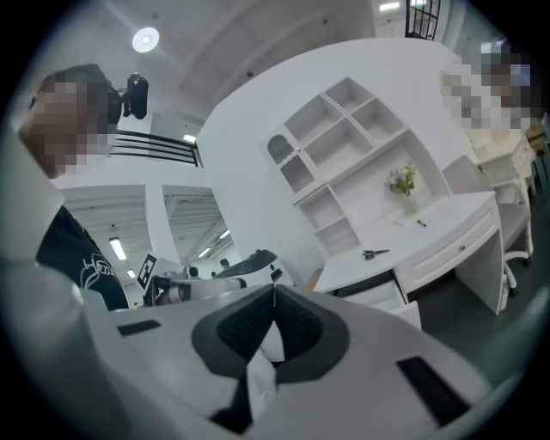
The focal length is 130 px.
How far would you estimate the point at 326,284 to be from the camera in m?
0.576

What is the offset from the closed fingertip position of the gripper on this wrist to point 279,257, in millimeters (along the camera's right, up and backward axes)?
(49, -357, -1289)

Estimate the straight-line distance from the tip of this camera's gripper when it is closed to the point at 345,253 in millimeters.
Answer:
911

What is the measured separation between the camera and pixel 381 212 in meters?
0.851

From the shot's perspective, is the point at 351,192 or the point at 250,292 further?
the point at 351,192

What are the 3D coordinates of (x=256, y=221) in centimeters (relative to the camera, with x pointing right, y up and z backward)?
(-23.1, -1.1, -152.2)

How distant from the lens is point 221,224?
12.946 feet

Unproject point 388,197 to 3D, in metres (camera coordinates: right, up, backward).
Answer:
(0.879, 0.181, -0.810)

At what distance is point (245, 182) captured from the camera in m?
1.566

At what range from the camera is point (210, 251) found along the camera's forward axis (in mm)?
5452

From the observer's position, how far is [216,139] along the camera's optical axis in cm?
185.6

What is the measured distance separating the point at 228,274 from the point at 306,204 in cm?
83.4

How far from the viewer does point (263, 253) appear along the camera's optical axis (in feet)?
3.437

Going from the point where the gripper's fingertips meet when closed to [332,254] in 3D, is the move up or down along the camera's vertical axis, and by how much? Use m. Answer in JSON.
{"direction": "down", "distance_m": 0.228}

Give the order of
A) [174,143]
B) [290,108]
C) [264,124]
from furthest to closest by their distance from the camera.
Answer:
[174,143], [264,124], [290,108]

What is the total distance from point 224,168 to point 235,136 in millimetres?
491

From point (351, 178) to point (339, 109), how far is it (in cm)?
54.5

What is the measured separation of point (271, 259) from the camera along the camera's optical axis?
1.059 meters

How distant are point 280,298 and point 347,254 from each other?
0.894 m

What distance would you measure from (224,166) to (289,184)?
1291mm

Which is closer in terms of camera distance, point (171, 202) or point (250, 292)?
point (250, 292)

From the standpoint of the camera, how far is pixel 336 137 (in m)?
0.909

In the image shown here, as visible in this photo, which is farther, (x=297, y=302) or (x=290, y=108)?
(x=290, y=108)

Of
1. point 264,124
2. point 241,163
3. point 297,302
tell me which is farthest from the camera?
point 241,163

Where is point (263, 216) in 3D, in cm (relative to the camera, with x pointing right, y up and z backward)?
(-14.3, 3.9, -146.2)

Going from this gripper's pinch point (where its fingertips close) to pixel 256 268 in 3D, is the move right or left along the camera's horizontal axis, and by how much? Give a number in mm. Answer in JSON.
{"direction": "left", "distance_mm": 134}

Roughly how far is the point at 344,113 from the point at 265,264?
4.206ft
